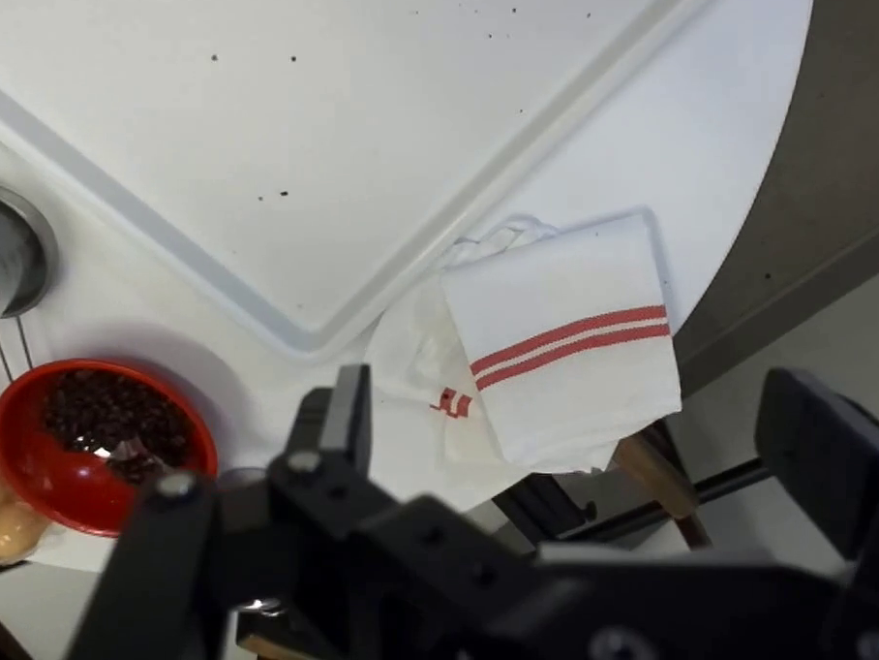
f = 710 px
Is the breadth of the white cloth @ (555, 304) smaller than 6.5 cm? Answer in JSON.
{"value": false}
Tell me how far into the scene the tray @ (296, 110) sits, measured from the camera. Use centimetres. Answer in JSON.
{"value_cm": 45.9}
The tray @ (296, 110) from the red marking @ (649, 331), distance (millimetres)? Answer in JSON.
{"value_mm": 290}
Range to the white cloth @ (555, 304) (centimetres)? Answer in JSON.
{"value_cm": 50.3}
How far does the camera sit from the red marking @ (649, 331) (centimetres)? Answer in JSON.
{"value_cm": 51.5}
